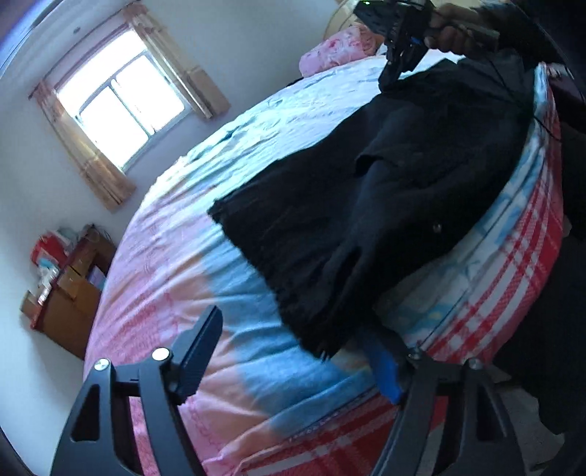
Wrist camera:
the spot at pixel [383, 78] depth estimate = 22 cm
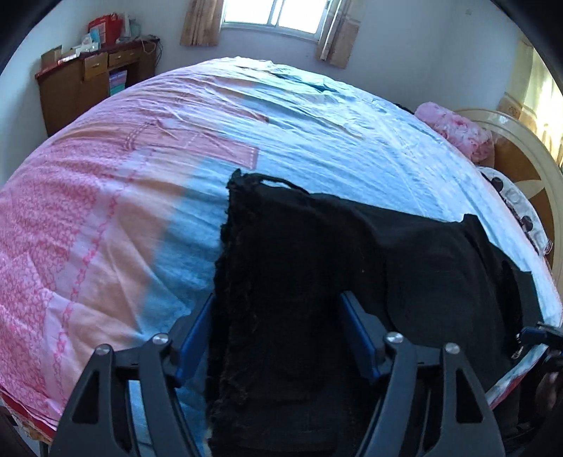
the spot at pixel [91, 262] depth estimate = 10 cm
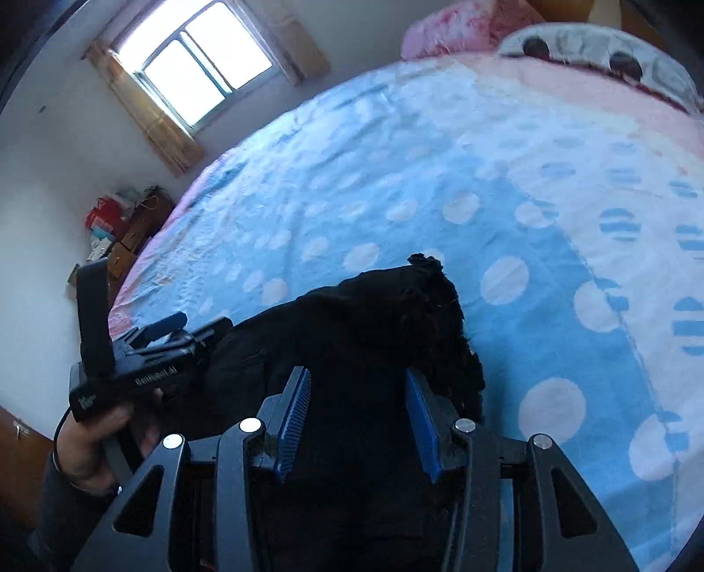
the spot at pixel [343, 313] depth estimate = 13 cm
